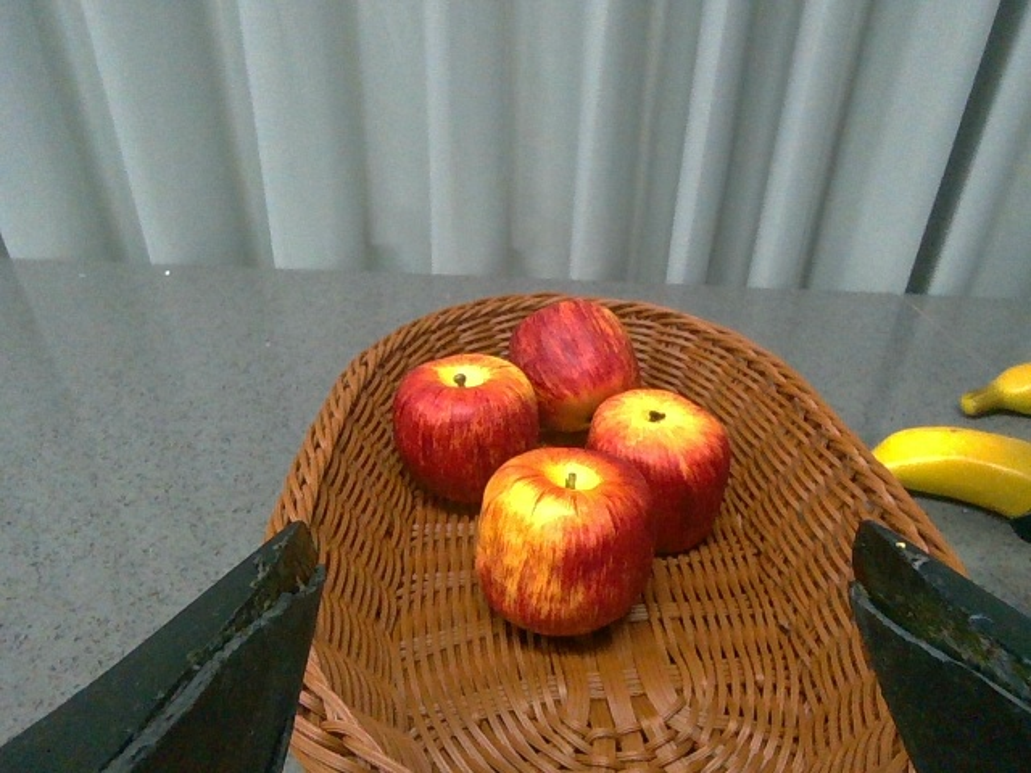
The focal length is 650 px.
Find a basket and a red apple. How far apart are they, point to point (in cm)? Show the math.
Basket: at (735, 669), depth ≈ 24.3 cm
Red apple: at (463, 406), depth ≈ 29.2 cm
Gap across the image ≈ 14.6 cm
Depth gap = 29.2 - 24.3 = 4.9 cm
Straight-line distance = √(gap across the image² + depth gap²) = √(14.6² + 4.9²) = 15.4 cm
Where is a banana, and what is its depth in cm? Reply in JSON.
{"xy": [1007, 393], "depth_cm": 43.0}
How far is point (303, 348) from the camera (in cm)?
50.3
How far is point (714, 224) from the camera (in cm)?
63.7
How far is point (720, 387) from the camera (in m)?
0.371
